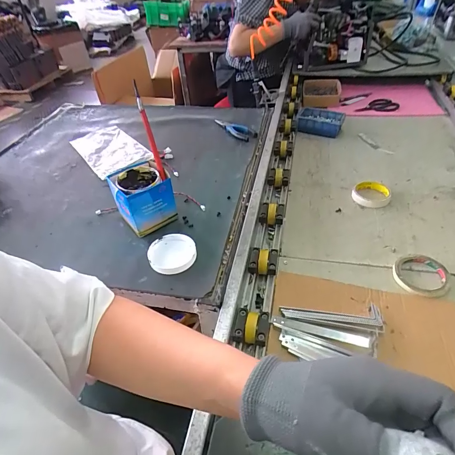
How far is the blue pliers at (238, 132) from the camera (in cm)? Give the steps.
Opposite edges: (214, 121), (257, 136)
Physical size parallel to the image plane: about 13.3 cm
Size in the image = sqrt((257 - 214)^2 + (136 - 121)^2) = 46 px
Focal length: about 320 px
Depth = focal length * physical size / size in the image = 320 * 13.3 / 46 = 92.5 cm
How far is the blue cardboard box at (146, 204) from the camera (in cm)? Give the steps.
Opposite edges: (132, 167), (159, 229)
Physical size parallel to the image plane: about 13.4 cm
Size in the image = sqrt((159 - 132)^2 + (229 - 167)^2) = 68 px
Depth = focal length * physical size / size in the image = 320 * 13.4 / 68 = 63.1 cm
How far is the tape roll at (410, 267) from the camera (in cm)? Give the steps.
Opposite edges: (392, 275), (449, 275)
Physical size parallel to the image plane: about 10.7 cm
Size in the image = 449 - 392 = 57 px
Depth = focal length * physical size / size in the image = 320 * 10.7 / 57 = 60.1 cm
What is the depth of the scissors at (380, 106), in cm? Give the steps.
Opposite edges: (356, 109), (397, 109)
Physical size parallel to the image plane: about 15.0 cm
Size in the image = 397 - 356 = 41 px
Depth = focal length * physical size / size in the image = 320 * 15.0 / 41 = 117.1 cm
